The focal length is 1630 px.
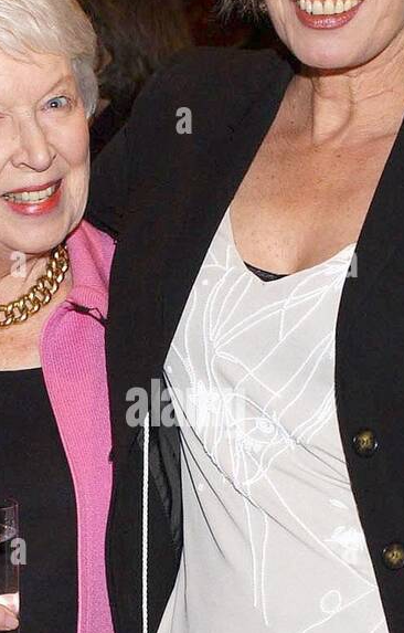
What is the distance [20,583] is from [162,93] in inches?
26.6

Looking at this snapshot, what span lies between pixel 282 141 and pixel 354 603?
1.82ft

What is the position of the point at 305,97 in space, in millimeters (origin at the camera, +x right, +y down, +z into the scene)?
(120, -253, 1924)

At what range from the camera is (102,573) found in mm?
1832

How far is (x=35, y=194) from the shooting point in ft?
6.19

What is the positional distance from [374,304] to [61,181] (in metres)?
0.44

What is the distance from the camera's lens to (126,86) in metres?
3.44

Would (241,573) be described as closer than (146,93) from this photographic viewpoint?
Yes

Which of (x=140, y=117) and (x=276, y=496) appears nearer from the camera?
(x=276, y=496)

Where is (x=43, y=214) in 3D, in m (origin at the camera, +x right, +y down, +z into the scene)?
(-0.18, -0.12, 1.89)

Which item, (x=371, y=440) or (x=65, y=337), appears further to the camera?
(x=65, y=337)

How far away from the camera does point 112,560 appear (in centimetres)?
181

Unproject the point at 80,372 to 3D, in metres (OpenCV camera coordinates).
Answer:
(-0.14, 0.07, 1.90)

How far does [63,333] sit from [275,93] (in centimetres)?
38

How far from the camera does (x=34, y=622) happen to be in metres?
1.80

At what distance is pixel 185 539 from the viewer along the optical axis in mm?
1821

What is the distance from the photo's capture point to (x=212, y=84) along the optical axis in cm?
203

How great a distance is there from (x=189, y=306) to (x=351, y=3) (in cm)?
36

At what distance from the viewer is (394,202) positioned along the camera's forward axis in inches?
66.6

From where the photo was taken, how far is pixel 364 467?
162 centimetres

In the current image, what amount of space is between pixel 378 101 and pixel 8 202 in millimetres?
434
